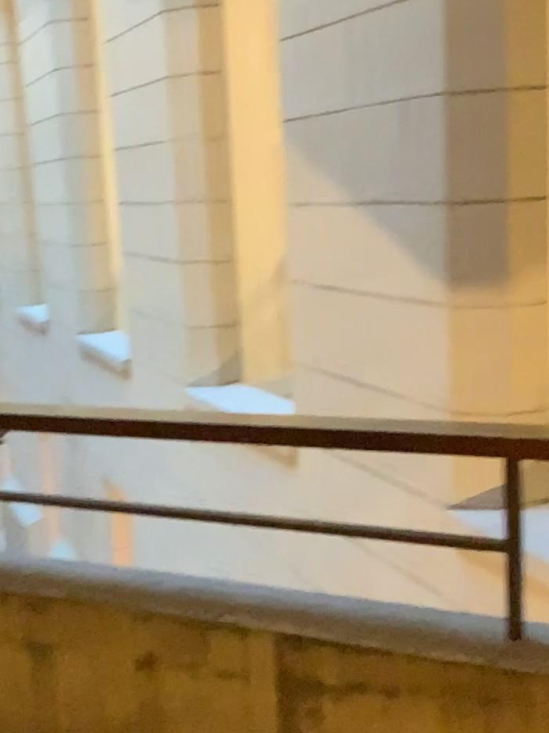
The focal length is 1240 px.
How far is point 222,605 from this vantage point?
288 centimetres

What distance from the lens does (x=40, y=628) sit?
10.1 feet

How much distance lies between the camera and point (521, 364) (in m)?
4.86

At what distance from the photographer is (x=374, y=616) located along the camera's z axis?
2.73m

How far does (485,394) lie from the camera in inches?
190

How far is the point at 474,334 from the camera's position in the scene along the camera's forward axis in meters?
4.80

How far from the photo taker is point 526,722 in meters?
2.51

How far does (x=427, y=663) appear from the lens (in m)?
2.61

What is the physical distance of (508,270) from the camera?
4.76 meters
